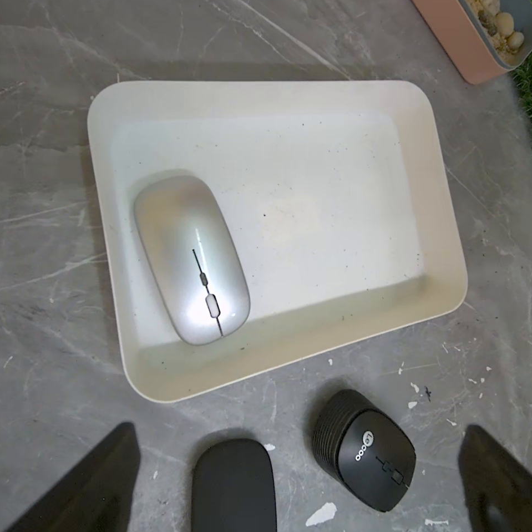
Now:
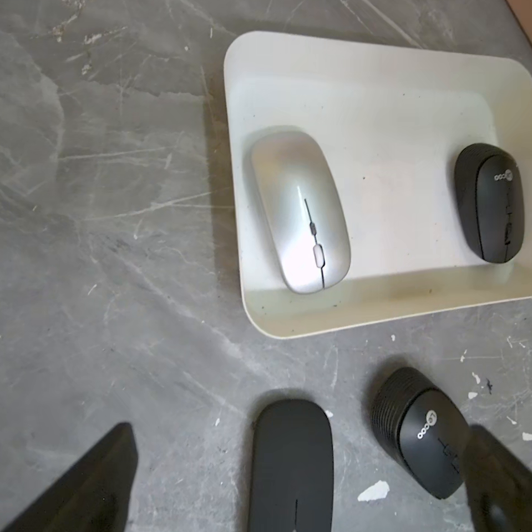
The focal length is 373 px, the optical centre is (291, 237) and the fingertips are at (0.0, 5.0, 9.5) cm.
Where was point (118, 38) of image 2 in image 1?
[16, 94]
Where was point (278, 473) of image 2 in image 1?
[219, 518]
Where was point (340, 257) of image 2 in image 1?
[238, 302]
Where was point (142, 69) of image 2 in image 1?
[45, 124]
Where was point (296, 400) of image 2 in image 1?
[234, 440]
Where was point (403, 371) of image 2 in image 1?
[339, 396]
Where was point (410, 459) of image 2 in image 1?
[350, 480]
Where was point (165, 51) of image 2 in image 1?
[69, 104]
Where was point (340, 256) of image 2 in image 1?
[239, 301]
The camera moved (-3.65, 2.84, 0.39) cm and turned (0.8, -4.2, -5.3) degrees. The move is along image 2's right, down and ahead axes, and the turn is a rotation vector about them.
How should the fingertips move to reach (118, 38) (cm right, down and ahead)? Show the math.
In image 1: (16, 94)
Lens distortion: small
Without the rotation = (16, 94) rotated by (-0.8, 4.2, 5.3) degrees = (70, 84)
Disparity in x = 70 - 118 = -48 px
Pixels from centre = 70 - 291 = -221 px
Depth = (focal length * move right - pixels from centre * move ahead) / disparity = (373 * (-3.65) - (-221) * 0.39) / (-48) = (-1361.45 - (-86.19)) / (-48) = -1275.26 / (-48) = 26.6 cm
Right of the camera ≈ -12.3 cm
Down from the camera ≈ -13.4 cm
From the fingertips = (right, down, depth) - fingertips = (-12.3, -13.4, 26.6) - (0.0, 5.0, 9.5) = (-12.3, -18.4, 17.1) cm
Between the fingers? no
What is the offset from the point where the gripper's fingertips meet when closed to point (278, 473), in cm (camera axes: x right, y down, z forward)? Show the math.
In image 1: (219, 518)
Lens distortion: small
Without the rotation = (219, 518) rotated by (-0.8, 4.2, 5.3) degrees = (221, 516)
Disparity in x = 221 - 278 = -57 px
Pixels from centre = 221 - 291 = -70 px
Depth = (focal length * move right - pixels from centre * move ahead) / disparity = (373 * (-3.65) - (-70) * 0.39) / (-57) = (-1361.45 - (-27.3)) / (-57) = -1334.15 / (-57) = 23.4 cm
Right of the camera ≈ -0.8 cm
Down from the camera ≈ 14.0 cm
From the fingertips = (right, down, depth) - fingertips = (-0.8, 14.0, 23.4) - (0.0, 5.0, 9.5) = (-0.8, 9.0, 13.9) cm
Between the fingers? no
